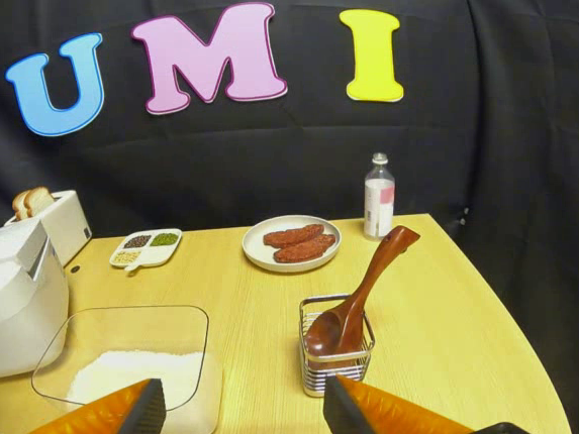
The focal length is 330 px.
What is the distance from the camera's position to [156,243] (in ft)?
2.309

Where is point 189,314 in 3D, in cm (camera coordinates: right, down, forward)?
(-12.0, 13.5, 36.5)

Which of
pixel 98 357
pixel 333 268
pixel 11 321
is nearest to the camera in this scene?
pixel 11 321

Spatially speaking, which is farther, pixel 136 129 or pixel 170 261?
pixel 136 129

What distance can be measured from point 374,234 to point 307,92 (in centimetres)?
42.5

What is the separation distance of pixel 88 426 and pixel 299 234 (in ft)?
2.047

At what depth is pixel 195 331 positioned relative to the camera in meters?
0.377

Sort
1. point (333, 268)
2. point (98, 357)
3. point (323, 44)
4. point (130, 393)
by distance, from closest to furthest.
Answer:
point (130, 393) < point (98, 357) < point (333, 268) < point (323, 44)

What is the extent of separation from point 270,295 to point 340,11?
789 millimetres

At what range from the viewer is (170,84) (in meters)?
0.706

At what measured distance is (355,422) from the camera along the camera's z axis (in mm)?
94

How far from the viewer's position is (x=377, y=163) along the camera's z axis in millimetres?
619

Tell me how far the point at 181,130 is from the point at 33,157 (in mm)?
452

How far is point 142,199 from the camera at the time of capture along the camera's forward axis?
82.8 cm

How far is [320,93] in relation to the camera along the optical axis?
76.7 cm

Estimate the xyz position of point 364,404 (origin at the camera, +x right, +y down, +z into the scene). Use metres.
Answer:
(0.033, 0.083, 0.107)

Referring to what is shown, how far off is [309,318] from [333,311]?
0.034 metres

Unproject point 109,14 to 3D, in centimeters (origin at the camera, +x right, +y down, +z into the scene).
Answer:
(-42.5, -61.5, 58.0)

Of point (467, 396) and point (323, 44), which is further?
point (323, 44)

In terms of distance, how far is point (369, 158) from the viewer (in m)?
0.859

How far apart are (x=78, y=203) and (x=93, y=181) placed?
0.091m

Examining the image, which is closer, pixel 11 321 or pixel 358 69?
pixel 11 321

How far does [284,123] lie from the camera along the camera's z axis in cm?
79.0
